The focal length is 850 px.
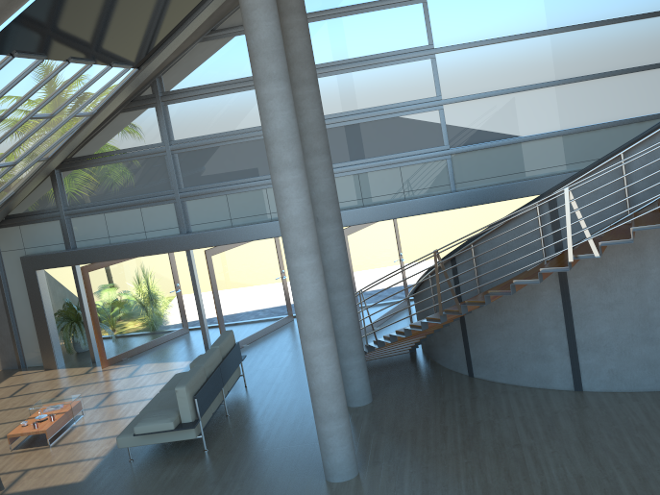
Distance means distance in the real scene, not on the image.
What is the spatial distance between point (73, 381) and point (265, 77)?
29.8 feet

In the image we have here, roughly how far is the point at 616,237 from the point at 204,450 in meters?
5.77

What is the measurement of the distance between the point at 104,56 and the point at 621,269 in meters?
7.61

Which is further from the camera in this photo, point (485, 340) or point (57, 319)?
point (57, 319)

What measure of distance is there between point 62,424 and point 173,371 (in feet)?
8.74

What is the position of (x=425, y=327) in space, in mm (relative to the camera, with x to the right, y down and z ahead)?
(1196, 1000, 10699)

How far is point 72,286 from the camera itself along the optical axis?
2740 centimetres

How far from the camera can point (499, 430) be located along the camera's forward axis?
10.0 meters

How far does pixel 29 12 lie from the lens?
29.7 feet

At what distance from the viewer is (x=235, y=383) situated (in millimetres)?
13770

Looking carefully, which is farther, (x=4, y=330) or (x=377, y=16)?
(x=4, y=330)

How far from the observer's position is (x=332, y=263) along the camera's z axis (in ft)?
37.4

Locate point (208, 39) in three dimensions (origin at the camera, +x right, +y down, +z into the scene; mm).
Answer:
(-2148, -3688, 15112)

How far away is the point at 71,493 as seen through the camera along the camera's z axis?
34.4ft

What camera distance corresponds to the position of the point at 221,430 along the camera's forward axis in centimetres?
1176

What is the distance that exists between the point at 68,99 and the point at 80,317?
636cm

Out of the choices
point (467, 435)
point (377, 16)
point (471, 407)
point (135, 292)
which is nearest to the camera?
point (467, 435)

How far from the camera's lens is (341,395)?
936cm

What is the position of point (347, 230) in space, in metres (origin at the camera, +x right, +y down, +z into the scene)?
(0.31, -0.31, 14.98)

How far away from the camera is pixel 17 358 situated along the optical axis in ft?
57.2

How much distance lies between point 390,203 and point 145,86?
4912mm

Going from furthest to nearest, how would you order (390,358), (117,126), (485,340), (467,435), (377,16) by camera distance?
1. (117,126)
2. (377,16)
3. (390,358)
4. (485,340)
5. (467,435)
